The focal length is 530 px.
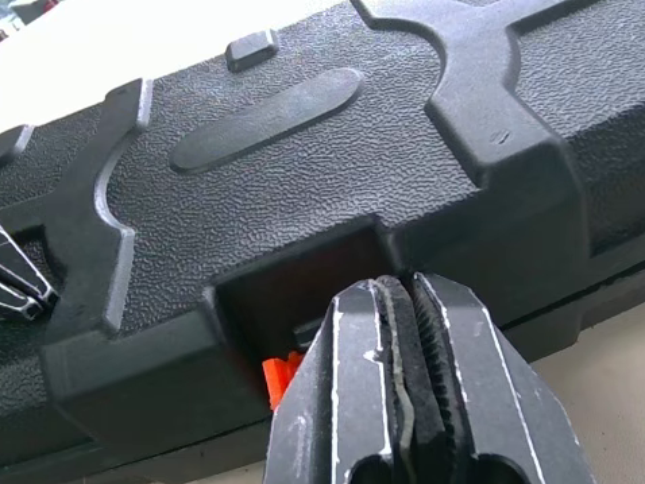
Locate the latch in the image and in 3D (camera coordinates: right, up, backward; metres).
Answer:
[274,378], at (-0.009, -0.027, -0.107)

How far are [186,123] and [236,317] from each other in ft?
0.24

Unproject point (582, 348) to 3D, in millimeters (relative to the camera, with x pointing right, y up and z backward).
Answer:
(67, -28, -135)

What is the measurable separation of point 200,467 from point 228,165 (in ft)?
0.25

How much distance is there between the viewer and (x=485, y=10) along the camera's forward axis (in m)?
0.14

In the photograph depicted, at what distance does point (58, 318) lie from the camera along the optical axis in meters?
0.12

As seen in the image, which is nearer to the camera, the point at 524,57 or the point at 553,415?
the point at 553,415

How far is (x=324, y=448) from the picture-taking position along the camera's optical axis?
5.7 cm

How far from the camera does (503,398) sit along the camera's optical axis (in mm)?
62

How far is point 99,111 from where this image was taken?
188 millimetres

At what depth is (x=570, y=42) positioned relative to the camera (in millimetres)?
121

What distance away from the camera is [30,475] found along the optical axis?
0.416ft

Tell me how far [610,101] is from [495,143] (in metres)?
0.03

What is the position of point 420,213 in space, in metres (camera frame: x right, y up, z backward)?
(0.019, 0.005, -0.101)

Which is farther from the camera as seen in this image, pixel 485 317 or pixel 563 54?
pixel 563 54

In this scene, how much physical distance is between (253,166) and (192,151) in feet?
0.08

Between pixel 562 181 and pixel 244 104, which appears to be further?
pixel 244 104

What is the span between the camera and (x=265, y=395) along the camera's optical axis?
0.12 meters
